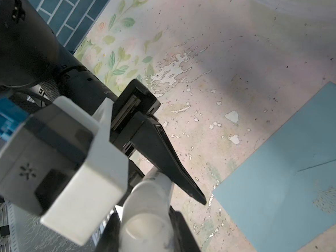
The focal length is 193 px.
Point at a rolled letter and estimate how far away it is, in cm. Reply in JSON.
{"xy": [147, 231], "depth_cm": 8.0}
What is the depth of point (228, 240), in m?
0.29
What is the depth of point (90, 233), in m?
0.07
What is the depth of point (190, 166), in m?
0.35
